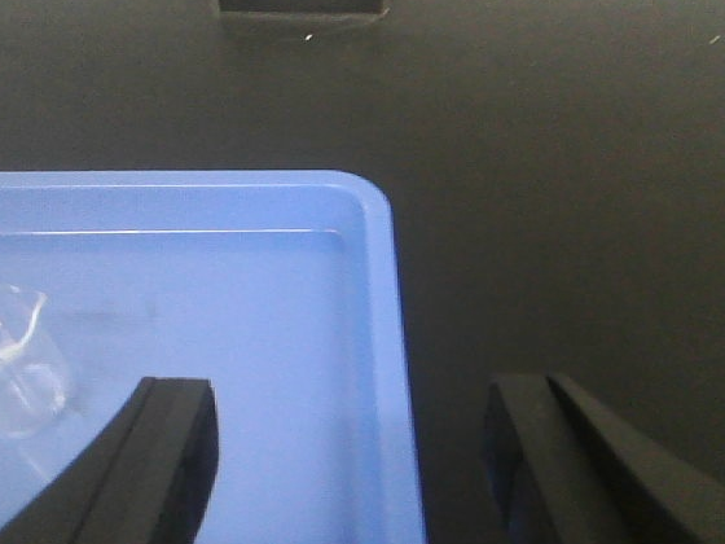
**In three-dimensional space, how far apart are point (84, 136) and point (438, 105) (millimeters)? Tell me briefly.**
Just about 257 millimetres.

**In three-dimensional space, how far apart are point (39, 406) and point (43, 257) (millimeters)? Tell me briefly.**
Just about 103 millimetres.

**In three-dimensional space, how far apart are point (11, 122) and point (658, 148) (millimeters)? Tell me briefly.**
Just about 460 millimetres.

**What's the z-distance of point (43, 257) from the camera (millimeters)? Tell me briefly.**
Close to 370 millimetres.

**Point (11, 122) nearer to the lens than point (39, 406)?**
No.

